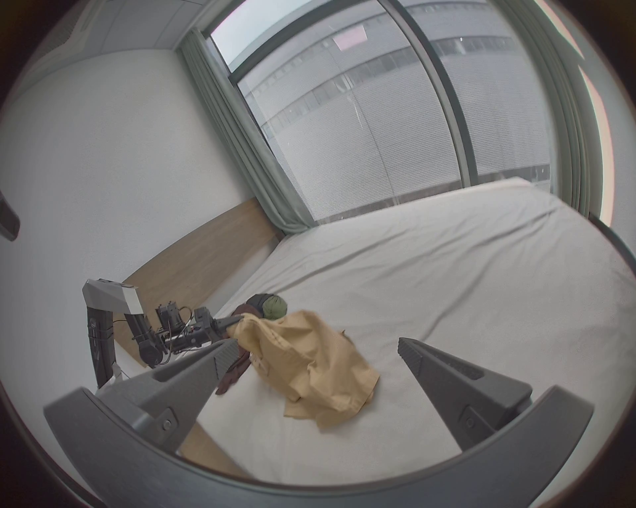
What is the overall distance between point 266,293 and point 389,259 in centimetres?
57.9

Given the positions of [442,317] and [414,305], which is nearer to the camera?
[442,317]

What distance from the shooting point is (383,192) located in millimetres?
1252

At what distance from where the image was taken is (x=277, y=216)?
4.776 ft

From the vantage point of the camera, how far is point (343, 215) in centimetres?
147.2

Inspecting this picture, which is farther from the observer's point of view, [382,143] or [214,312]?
[382,143]

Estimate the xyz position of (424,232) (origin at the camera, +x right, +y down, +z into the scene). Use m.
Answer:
(0.490, -0.104, 0.706)

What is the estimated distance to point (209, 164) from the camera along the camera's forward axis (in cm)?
114.1

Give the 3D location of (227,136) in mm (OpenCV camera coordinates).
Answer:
(-765, -1006, 1176)

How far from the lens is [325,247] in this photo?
1048 mm

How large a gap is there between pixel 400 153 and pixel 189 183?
1534mm

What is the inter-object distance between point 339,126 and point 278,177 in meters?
0.623

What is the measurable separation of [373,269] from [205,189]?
1270 mm

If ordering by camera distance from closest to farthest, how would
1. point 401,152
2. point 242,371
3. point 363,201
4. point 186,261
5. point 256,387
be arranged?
point 256,387
point 242,371
point 186,261
point 401,152
point 363,201

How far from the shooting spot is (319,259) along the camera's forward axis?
3.078 ft

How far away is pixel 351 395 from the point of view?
0.282 m

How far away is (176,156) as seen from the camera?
910mm

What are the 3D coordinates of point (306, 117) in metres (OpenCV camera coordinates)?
(-0.087, -1.082, 1.126)

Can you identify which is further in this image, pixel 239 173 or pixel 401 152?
pixel 239 173

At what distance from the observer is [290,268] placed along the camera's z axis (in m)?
0.997

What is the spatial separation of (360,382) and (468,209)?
0.908m

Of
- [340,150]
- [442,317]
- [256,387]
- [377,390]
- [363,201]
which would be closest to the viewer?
[377,390]

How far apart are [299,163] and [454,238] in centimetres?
127.0
